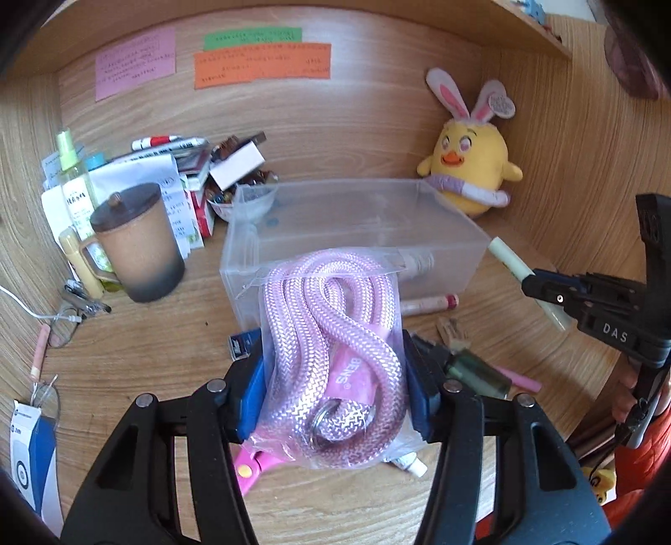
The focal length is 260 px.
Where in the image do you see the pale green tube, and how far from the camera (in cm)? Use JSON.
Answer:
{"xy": [510, 260], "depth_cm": 18.6}

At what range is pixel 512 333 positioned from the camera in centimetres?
23.1

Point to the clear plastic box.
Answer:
(357, 201)

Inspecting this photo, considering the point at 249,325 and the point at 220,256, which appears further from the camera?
the point at 220,256

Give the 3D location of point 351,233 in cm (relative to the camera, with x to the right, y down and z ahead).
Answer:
(2.3, -5.2, 35.6)

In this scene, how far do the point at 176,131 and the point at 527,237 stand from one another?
0.62m

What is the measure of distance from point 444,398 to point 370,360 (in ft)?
0.11

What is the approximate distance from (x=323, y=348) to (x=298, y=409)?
2.7 centimetres

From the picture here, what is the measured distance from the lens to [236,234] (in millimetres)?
225

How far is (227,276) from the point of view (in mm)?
179

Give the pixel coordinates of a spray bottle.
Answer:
[74,180]

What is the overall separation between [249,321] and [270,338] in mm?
130

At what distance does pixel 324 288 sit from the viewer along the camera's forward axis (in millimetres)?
126

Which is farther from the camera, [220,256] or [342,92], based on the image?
[342,92]

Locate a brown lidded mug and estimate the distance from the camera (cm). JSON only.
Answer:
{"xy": [134, 243], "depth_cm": 19.3}

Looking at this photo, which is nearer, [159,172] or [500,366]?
[500,366]

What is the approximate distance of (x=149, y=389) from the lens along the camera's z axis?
167 millimetres

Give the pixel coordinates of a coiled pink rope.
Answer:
(336, 356)

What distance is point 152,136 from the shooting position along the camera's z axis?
284 mm

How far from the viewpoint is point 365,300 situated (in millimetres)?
122

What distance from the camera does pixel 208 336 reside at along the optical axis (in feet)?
0.72

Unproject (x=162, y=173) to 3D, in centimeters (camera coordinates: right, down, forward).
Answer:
(-19.3, -10.9, 22.5)
